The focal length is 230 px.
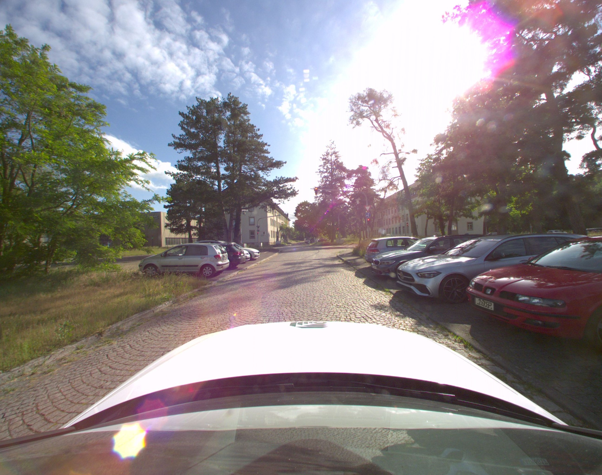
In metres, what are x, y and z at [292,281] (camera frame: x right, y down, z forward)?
(-0.48, 1.62, 8.18)

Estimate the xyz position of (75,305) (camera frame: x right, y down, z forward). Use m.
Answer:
(-5.81, 1.72, 5.70)

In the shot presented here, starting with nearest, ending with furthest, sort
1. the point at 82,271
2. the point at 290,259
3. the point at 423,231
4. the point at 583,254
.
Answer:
the point at 583,254
the point at 82,271
the point at 290,259
the point at 423,231

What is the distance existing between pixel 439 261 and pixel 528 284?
7.35 ft

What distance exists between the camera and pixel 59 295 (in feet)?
21.7

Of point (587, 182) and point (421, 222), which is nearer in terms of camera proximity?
point (587, 182)

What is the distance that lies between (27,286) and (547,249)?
14.1 m

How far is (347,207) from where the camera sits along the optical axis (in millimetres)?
45640

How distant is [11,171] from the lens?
9.47 meters

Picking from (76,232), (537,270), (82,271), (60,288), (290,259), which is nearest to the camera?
(537,270)

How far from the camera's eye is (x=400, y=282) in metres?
6.01

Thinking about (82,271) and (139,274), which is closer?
(139,274)

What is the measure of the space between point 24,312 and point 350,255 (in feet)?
52.8

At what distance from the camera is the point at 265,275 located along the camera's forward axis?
9924 mm

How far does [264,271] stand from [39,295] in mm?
7572

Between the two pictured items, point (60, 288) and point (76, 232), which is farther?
point (76, 232)

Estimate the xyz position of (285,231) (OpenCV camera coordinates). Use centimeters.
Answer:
(-699, -172, 7792)

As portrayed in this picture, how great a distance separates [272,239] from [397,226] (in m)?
41.5

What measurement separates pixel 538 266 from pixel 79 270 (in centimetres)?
1640

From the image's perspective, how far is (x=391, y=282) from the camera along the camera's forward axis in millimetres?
7703

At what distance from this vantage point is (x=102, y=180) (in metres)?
8.27

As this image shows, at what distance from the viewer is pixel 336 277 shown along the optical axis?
8.81m

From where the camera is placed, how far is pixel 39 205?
25.1 ft
